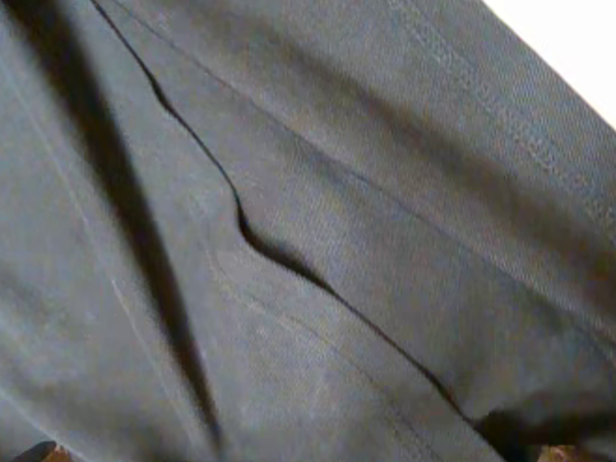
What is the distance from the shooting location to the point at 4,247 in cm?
23.0

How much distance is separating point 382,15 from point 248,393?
0.129 m

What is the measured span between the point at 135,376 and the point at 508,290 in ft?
0.442

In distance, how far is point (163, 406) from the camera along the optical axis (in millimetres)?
219

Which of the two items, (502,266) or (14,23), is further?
(14,23)

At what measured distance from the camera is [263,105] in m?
0.185

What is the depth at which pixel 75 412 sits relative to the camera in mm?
229

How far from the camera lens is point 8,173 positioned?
222 millimetres

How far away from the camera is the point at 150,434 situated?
0.729 ft

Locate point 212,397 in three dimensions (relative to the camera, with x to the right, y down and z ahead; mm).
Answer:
(-34, 59, 213)

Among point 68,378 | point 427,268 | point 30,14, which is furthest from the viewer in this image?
point 68,378

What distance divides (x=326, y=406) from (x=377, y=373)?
0.022 meters

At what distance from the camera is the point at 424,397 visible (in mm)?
188

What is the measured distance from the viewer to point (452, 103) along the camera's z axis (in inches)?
6.71

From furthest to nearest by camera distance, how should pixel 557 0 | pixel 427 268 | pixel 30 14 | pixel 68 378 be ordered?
pixel 68 378
pixel 30 14
pixel 427 268
pixel 557 0

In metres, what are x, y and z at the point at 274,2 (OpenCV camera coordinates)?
(-0.010, -0.067, 0.180)

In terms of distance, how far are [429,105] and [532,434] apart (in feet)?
0.337

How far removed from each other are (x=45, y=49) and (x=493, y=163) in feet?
0.487

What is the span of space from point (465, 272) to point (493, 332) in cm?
2.0

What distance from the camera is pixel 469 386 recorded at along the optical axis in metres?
0.184

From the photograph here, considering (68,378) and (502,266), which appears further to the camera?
(68,378)

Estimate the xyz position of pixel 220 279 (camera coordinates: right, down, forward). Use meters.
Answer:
(-0.030, 0.016, 0.203)
